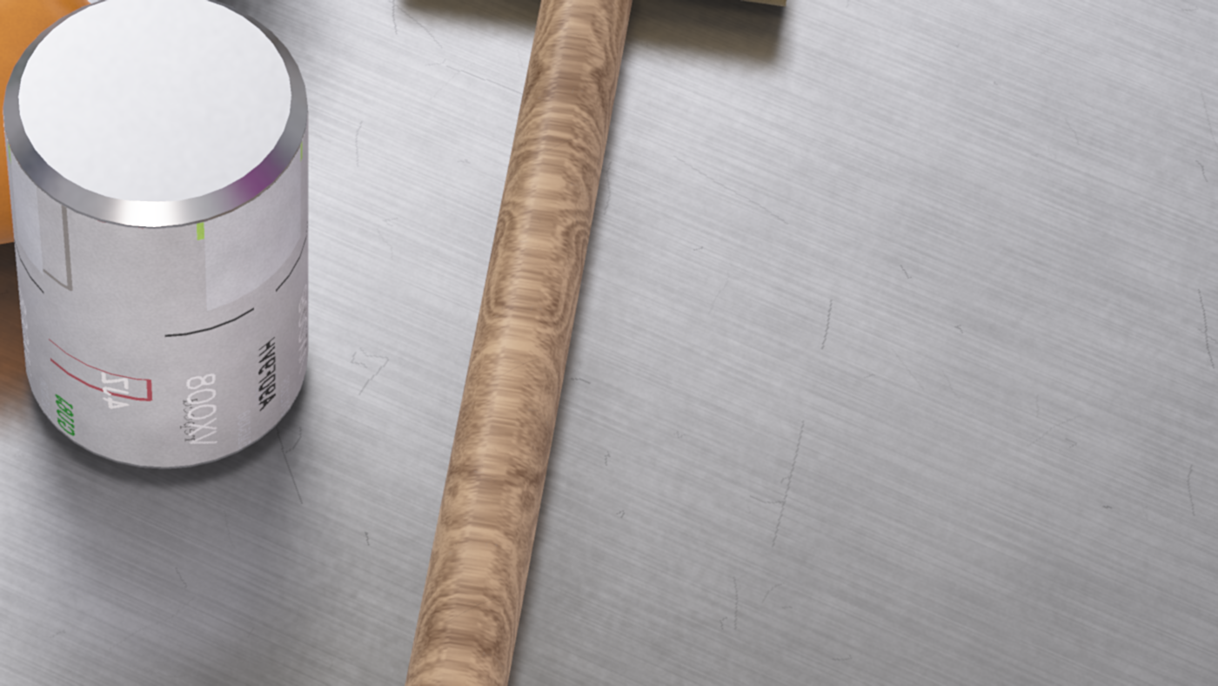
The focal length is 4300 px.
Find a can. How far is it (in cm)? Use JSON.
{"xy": [160, 228], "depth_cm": 102.8}
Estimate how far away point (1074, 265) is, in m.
1.17
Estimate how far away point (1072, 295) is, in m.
1.16
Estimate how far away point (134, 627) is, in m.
1.08
